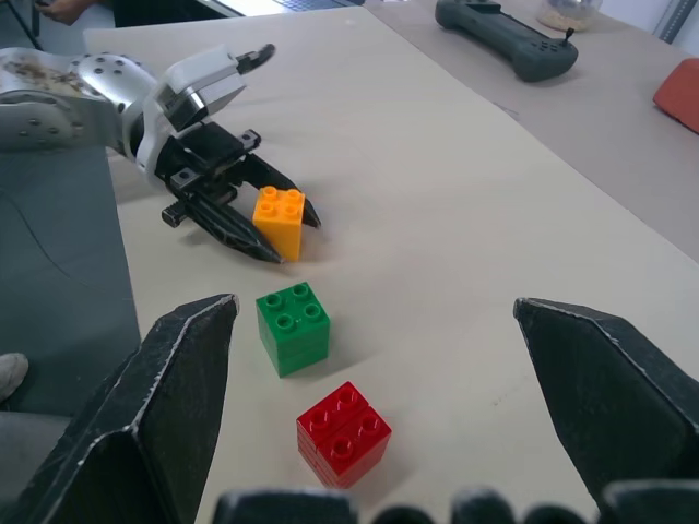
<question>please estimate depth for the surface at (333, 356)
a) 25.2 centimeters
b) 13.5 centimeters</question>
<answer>a</answer>
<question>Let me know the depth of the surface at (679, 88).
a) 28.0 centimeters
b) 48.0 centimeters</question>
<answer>b</answer>
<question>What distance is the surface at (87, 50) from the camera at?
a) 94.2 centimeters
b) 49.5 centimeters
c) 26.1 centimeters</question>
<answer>b</answer>
